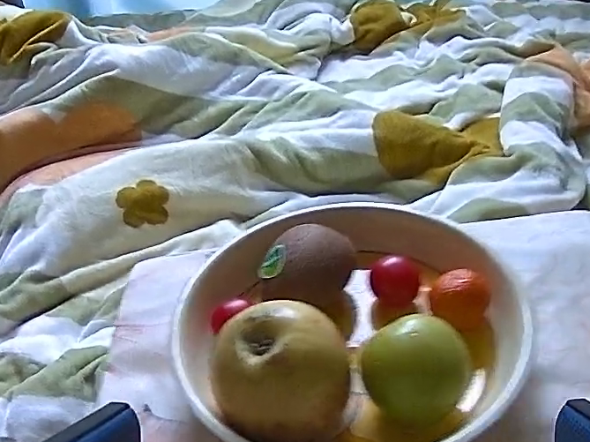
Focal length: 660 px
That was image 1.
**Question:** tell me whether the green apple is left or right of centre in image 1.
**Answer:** right

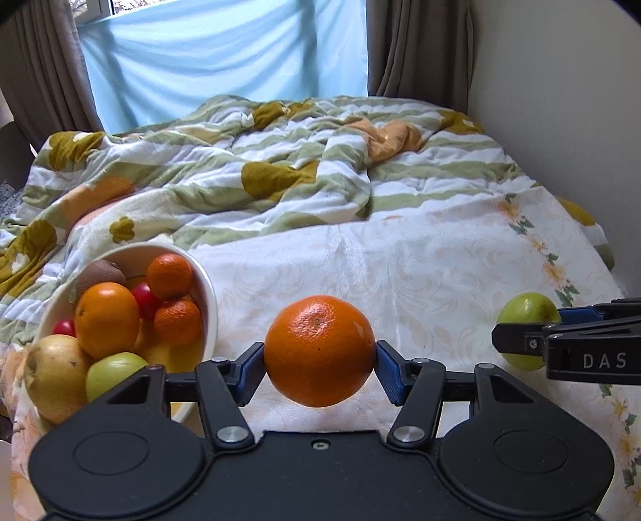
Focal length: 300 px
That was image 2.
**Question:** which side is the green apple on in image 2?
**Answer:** left

